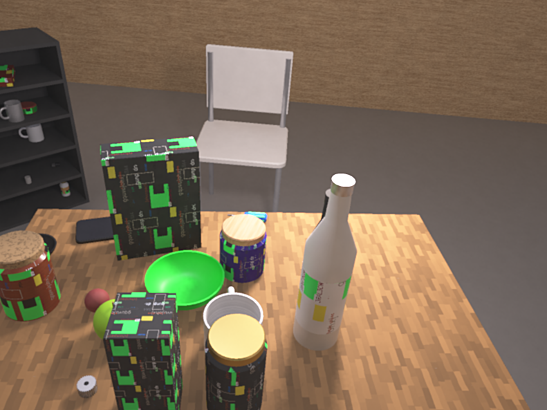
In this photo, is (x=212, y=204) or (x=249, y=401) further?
(x=212, y=204)

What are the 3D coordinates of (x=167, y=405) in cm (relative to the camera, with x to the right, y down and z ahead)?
(-13.4, 25.2, 57.0)

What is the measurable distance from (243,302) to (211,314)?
54mm

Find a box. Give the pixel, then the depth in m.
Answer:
(153, 196), 0.819 m

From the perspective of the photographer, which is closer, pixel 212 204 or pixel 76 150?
pixel 76 150

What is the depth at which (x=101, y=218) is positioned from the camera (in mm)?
968

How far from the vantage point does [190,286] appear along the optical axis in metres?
0.827

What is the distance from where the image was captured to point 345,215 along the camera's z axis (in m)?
0.613

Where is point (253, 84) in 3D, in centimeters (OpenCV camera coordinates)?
(-10.1, -60.3, 227.5)

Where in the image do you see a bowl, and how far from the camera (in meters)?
(187, 278), 0.844 meters

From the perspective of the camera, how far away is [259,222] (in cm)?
83.3

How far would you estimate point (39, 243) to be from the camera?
70.9 centimetres

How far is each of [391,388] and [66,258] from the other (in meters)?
0.628

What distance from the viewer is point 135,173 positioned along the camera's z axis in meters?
0.783

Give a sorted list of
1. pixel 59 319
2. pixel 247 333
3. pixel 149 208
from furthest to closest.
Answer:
pixel 149 208 > pixel 59 319 > pixel 247 333

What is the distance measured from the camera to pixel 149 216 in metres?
0.841

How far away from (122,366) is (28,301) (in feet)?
0.949

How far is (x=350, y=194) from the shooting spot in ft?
1.954

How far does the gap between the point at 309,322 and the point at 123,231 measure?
385 millimetres

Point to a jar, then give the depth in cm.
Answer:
(243, 248), 79.8 cm
